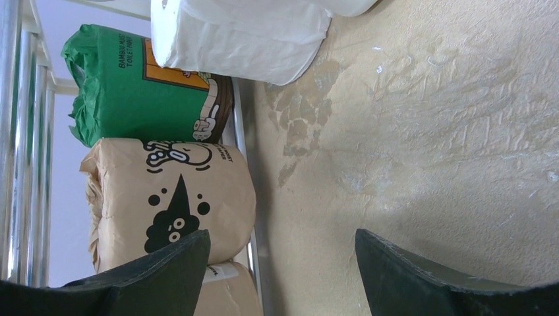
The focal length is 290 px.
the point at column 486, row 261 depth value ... 0.120m
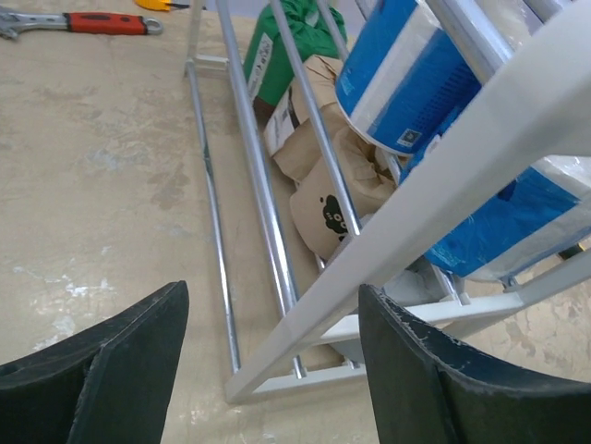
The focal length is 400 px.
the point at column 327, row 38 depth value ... 0.482m
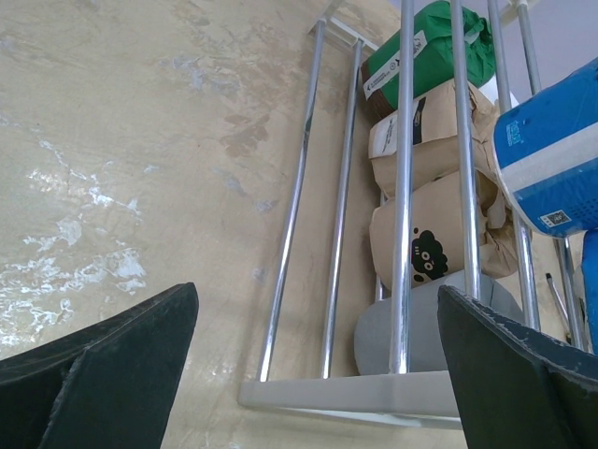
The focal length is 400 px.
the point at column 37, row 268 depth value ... 0.299m
